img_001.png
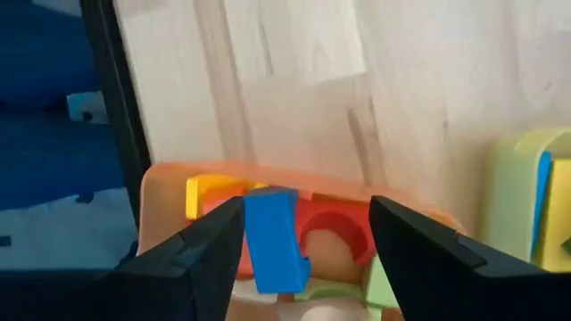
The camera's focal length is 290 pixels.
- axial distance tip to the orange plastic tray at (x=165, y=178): 74 mm.
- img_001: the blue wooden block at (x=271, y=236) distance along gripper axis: 49 mm.
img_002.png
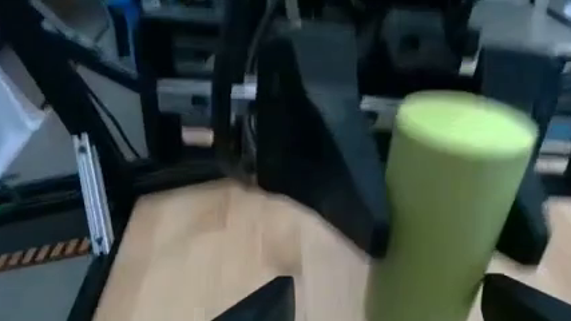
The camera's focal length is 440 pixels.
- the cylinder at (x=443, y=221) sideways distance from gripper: Right: 12 mm.
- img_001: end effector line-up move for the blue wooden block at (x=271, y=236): Left: 18 mm / down: 48 mm.
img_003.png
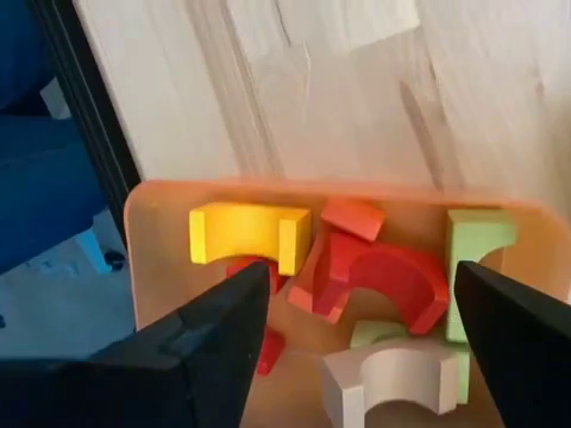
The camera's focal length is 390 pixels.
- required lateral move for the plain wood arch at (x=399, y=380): Right.
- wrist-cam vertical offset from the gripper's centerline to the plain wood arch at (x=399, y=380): Down: 92 mm.
